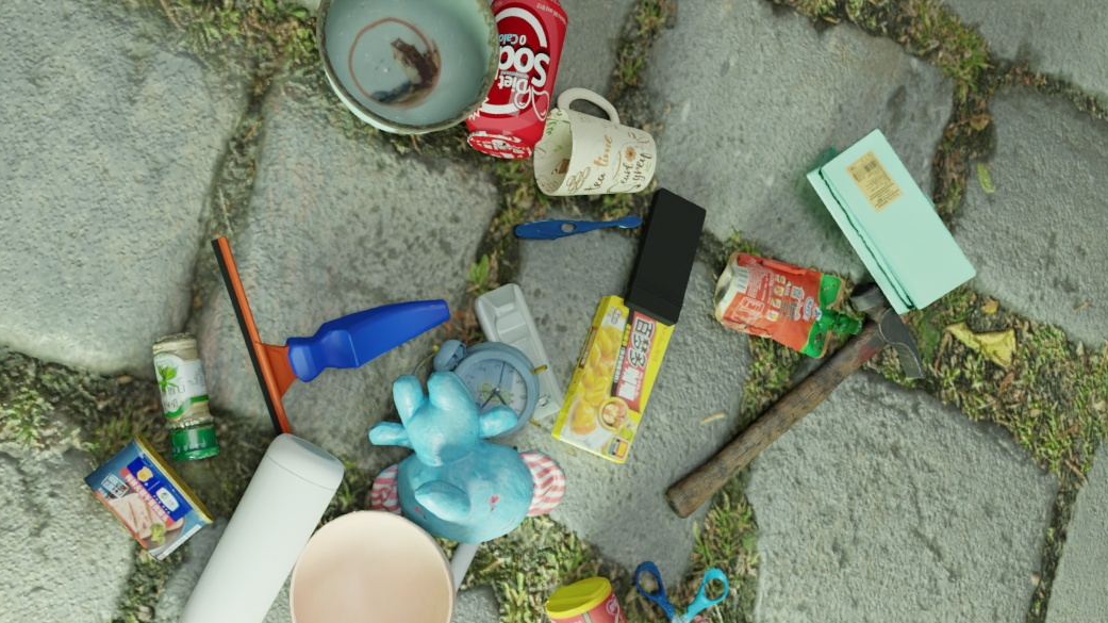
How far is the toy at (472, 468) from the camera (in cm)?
85.4
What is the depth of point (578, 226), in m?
0.957
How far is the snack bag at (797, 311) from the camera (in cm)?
100.0
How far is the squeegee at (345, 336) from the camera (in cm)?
88.4
